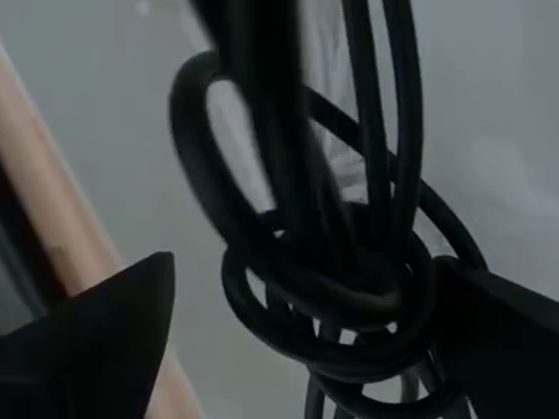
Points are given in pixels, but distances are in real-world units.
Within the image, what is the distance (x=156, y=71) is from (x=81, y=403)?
0.162 meters

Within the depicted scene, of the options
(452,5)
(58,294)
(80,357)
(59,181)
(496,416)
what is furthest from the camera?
(58,294)

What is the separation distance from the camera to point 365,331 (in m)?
0.089

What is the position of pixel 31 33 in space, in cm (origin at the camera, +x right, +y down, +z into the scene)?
(-11.9, -8.5, 22.3)

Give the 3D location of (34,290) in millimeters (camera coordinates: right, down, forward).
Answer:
(-152, 50, 292)

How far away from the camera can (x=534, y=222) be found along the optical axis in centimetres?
16.6

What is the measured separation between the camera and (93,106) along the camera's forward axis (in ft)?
0.739

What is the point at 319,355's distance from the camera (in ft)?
0.300

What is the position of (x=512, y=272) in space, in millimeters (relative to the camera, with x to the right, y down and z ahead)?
(85, 23, 176)

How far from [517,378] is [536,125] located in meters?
0.102

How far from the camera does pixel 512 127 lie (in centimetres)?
15.6

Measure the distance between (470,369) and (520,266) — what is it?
0.316 feet

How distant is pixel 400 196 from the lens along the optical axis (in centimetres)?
10.0

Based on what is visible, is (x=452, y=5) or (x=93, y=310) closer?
(x=93, y=310)

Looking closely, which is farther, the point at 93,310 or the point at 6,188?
the point at 6,188

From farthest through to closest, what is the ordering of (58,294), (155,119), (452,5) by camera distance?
(58,294) → (155,119) → (452,5)

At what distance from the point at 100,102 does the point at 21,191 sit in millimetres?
97

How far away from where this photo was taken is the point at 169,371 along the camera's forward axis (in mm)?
281

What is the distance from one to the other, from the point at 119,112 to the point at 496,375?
0.627 feet

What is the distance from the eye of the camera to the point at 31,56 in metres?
0.229

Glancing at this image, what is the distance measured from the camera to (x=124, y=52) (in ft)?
0.666

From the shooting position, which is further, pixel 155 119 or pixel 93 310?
pixel 155 119
